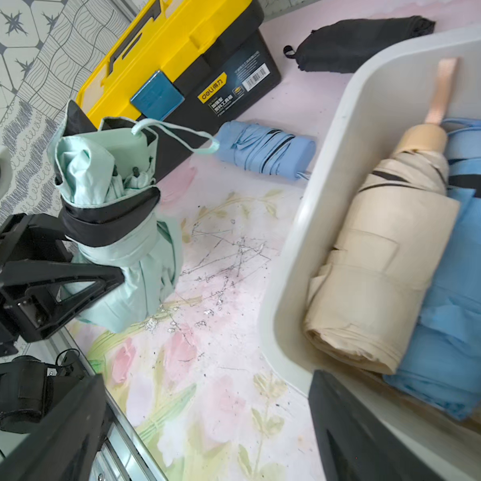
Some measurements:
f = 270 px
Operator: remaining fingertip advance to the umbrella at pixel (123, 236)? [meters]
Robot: About 0.112 meters.
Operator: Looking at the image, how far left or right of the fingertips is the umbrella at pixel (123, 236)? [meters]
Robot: It comes to 0.060 meters left.
